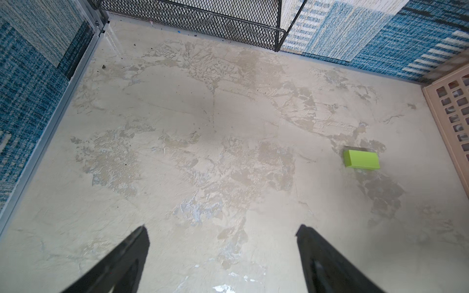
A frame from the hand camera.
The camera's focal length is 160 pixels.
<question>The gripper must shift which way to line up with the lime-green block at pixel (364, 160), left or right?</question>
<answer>right</answer>
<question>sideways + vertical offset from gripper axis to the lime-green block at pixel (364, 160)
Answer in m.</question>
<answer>right by 0.257 / down by 0.081</answer>
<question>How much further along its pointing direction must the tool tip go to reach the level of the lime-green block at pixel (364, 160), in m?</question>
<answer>0.203</answer>
